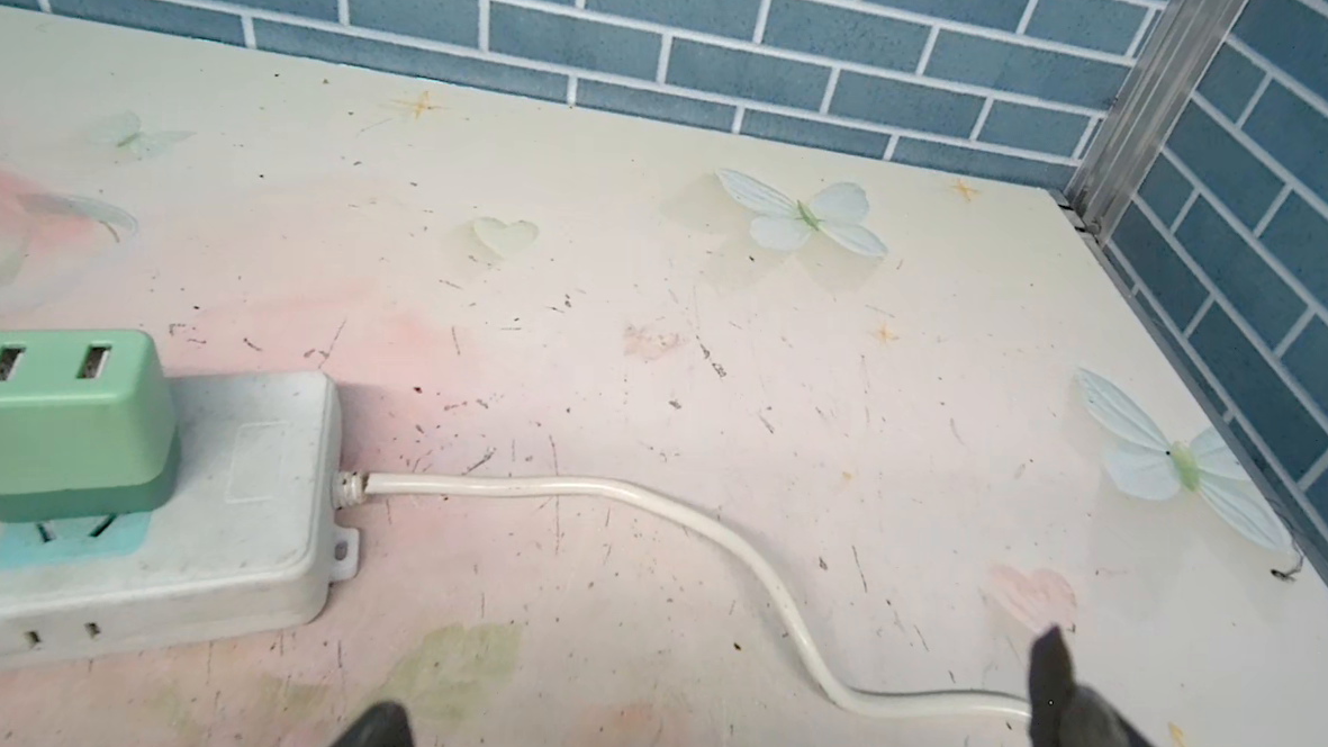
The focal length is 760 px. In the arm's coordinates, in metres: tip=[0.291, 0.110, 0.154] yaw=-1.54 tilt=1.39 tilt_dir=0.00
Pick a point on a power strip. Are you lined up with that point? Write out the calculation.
Power strip: at (184, 574)
Spot straight below the gripper: below the picture
Offset right in the picture ≈ -0.129 m
Offset up in the picture ≈ 0.080 m
Picture right, in the arm's axes = (cos(yaw), sin(yaw)) = (cos(-1.54), sin(-1.54)) = (0.031, -1.000)
Picture up, in the arm's axes = (-sin(yaw), cos(yaw)) = (1.000, 0.031)
Move = offset right × picture right + offset up × picture up = -0.129 × (0.031, -1.000) + 0.080 × (1.000, 0.031) = (0.076, 0.131) m
Goal = tip + move = (0.291, 0.110) + (0.076, 0.131) = (0.367, 0.241) m
Distance to move = √(0.076² + 0.131²) = 0.151 m
Lined up (within 0.02 m)? 0.151 ≥ 0.02, so no
